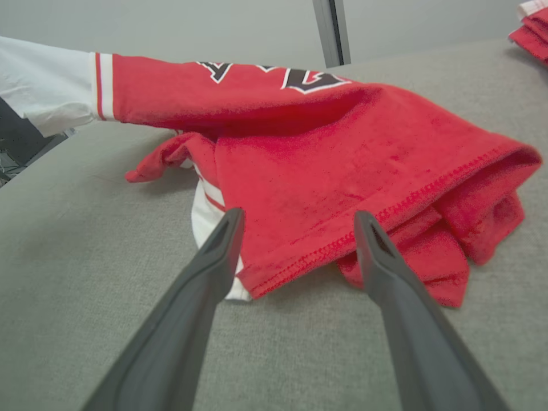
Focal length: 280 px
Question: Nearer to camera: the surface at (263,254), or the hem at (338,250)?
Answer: hem at (338,250)

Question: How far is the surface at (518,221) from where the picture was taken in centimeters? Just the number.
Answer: 13.3

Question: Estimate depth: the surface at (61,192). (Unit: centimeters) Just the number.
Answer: 35.6

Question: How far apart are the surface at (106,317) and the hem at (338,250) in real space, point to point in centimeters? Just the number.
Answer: 16.3

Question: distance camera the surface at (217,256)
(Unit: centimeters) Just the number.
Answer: 8.5

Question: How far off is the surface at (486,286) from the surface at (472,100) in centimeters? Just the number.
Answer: 17.7

